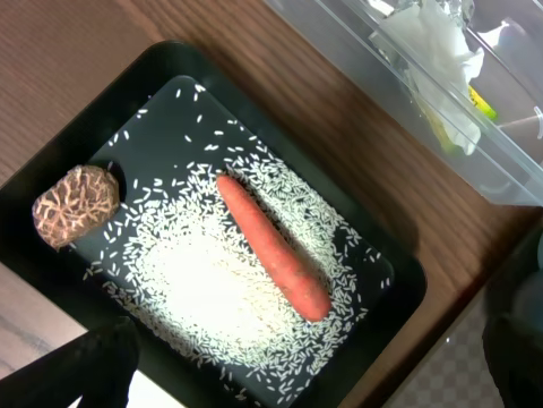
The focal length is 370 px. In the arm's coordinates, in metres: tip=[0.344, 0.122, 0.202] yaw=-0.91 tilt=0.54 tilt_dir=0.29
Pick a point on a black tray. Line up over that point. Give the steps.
Black tray: pixel (50, 270)
Where the gripper would land: (258, 258)
Error right in the image ≈ -0.148 m
Error up in the image ≈ -0.008 m
Image right, in the arm's axes = (cos(yaw), sin(yaw)) = (cos(-0.91), sin(-0.91)) = (0.614, -0.790)
Image up, in the arm's axes = (-sin(yaw), cos(yaw)) = (0.790, 0.614)
Move = error right * image right + error up * image up = -0.148 * (0.614, -0.790) + (-0.008) * (0.790, 0.614) = (-0.097, 0.112) m
New position = tip + move = (0.344, 0.122) + (-0.097, 0.112) = (0.247, 0.234) m
Distance to move = sqrt((-0.097)^2 + 0.112^2) = 0.148 m
Lined up before moving (within 0.02 m)? 0.148 >= 0.02, so no
